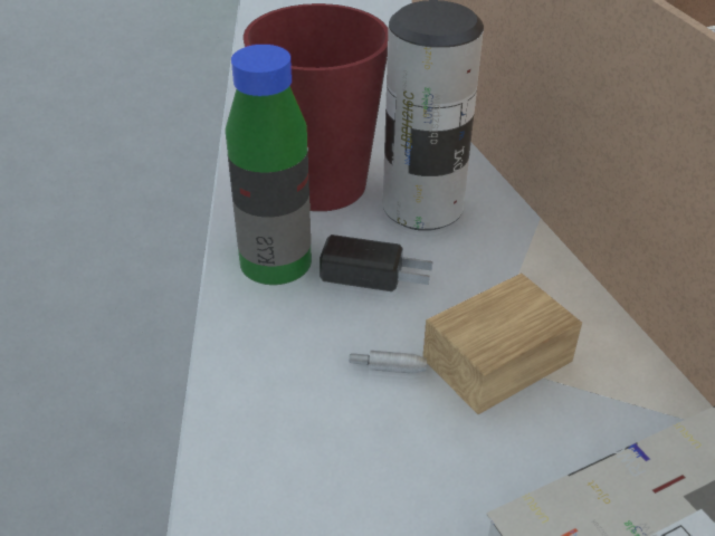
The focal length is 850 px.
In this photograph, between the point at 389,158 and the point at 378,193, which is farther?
the point at 378,193

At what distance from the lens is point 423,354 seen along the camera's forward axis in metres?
0.458

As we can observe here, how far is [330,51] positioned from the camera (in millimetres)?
558

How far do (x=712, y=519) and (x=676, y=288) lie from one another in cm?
13.0

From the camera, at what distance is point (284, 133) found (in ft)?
1.456

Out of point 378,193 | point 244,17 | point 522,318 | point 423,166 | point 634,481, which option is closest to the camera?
point 634,481

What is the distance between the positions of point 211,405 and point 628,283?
9.45 inches

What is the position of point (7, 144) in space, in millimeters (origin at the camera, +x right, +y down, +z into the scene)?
(-737, -260, 1796)

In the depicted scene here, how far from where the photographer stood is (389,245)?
19.78 inches

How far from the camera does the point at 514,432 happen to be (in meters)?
0.425

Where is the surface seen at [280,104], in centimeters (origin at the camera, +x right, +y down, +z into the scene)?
(-3.9, -8.4, 43.8)

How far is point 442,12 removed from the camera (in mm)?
479

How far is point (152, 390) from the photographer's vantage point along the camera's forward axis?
1293mm

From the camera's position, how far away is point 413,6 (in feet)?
1.592

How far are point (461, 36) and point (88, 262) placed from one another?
3.889ft

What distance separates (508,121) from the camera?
0.564 meters

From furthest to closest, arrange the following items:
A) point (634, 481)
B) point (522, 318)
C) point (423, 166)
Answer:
point (423, 166) → point (522, 318) → point (634, 481)

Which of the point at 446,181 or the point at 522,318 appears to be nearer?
the point at 522,318

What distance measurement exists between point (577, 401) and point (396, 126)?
18.7 cm

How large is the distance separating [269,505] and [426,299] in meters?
0.160

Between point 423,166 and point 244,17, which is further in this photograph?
point 244,17

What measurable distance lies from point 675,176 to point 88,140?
1.584m

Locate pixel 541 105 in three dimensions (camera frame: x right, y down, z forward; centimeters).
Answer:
(11.2, -9.9, 52.2)
